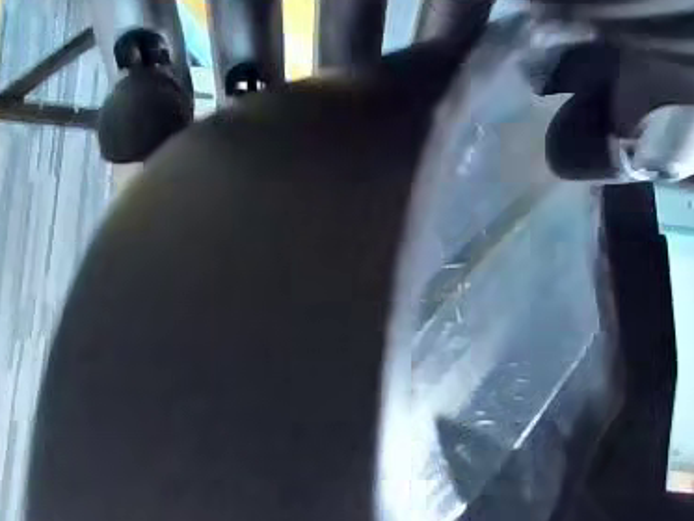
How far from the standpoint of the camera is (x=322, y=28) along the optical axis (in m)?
0.12

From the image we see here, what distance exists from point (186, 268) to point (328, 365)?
0.02 m

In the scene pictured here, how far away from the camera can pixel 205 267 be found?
0.236ft

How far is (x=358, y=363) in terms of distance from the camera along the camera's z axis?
62 mm

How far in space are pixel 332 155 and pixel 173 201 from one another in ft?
0.08

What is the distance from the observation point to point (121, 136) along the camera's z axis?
105 mm

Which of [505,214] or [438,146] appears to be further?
[505,214]

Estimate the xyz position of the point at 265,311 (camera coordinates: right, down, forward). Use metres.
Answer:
(-0.010, 0.006, 0.068)

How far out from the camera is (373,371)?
0.202ft

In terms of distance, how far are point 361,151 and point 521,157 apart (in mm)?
157

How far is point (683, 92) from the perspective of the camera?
9.4cm

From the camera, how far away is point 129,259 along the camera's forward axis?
7.9cm

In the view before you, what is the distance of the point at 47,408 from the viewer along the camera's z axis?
76mm

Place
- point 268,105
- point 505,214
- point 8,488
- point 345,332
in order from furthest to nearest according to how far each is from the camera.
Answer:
point 8,488, point 505,214, point 268,105, point 345,332

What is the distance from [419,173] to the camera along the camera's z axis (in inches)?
2.53

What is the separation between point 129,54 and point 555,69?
8.1cm

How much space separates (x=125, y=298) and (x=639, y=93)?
0.284ft

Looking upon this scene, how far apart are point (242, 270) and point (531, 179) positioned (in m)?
0.18

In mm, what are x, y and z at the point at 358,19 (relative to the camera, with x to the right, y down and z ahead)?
(2, -50, 119)

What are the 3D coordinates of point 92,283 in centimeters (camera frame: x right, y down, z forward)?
(-3.6, 0.3, 8.0)

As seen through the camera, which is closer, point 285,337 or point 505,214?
point 285,337

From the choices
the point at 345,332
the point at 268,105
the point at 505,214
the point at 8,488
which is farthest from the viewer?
the point at 8,488
